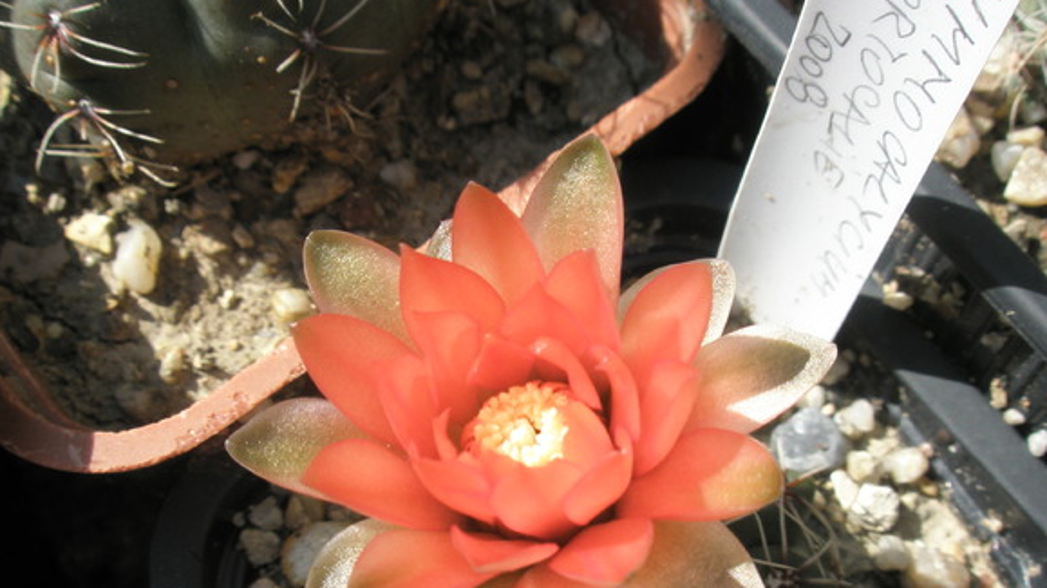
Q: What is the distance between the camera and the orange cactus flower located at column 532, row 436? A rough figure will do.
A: About 13 cm.
